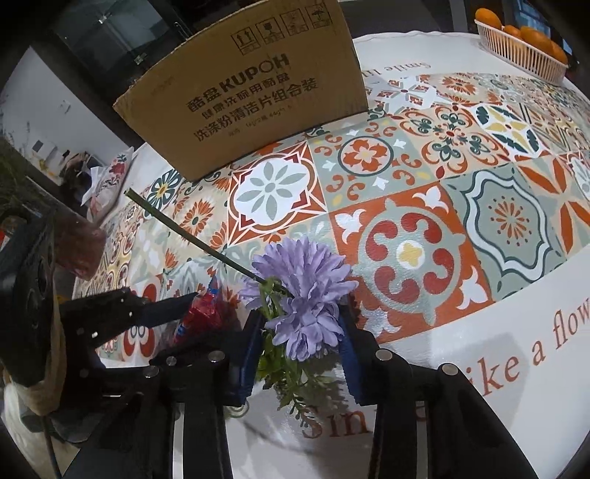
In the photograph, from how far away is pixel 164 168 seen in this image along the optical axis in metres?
0.329

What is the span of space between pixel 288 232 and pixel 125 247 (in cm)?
28.1

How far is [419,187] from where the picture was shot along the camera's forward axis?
0.149 metres

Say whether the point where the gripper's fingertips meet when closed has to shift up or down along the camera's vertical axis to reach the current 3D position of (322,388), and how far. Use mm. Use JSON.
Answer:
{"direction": "down", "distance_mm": 45}

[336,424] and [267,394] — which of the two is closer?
[336,424]

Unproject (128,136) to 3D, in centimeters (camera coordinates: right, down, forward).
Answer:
(-121.9, -84.1, 112.8)

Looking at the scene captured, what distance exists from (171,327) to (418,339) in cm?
20.2

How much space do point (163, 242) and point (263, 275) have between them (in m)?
0.185

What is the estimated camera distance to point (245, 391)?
6.8 cm

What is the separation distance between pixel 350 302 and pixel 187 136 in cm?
22.0

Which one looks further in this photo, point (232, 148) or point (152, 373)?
point (232, 148)

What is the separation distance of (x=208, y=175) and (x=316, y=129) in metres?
0.141

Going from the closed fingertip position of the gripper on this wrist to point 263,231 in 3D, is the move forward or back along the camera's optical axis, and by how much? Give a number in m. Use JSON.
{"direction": "forward", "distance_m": 0.054}

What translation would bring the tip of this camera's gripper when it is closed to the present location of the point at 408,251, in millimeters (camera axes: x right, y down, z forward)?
(70, -38, 6)

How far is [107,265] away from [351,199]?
1.296 feet

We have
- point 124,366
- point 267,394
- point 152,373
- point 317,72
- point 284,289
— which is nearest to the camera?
point 152,373

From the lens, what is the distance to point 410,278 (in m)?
0.128

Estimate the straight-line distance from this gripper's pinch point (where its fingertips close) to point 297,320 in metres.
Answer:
0.032

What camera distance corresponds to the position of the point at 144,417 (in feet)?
0.139

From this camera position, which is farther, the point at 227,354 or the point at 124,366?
the point at 124,366

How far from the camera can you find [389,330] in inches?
4.76

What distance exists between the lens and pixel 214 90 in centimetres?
15.7

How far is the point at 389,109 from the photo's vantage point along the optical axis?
0.640 feet

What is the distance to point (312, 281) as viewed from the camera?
0.102 metres

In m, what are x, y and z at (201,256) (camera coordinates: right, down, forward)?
(-0.091, 0.002, 0.200)

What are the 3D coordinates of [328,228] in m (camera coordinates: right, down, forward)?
(0.022, -0.019, 0.163)

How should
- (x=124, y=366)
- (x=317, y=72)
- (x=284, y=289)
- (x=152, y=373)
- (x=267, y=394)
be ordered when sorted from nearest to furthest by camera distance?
1. (x=152, y=373)
2. (x=284, y=289)
3. (x=267, y=394)
4. (x=317, y=72)
5. (x=124, y=366)
